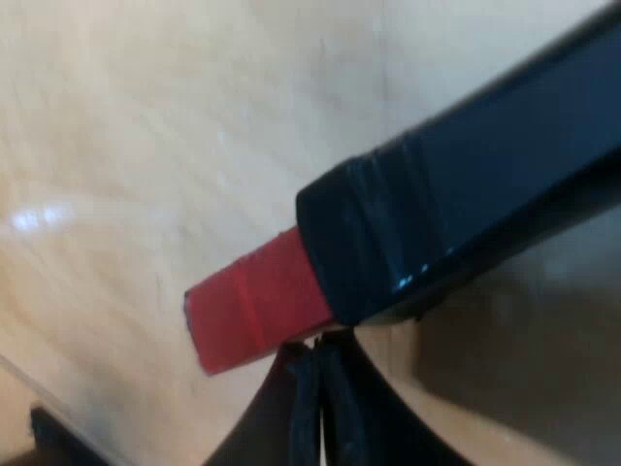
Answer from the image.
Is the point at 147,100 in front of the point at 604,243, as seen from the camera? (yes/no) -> No
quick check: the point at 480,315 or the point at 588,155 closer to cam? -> The point at 588,155
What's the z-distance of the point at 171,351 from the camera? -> 7.8 in
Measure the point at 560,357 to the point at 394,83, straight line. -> 2.3 in
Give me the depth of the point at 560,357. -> 4.1 in
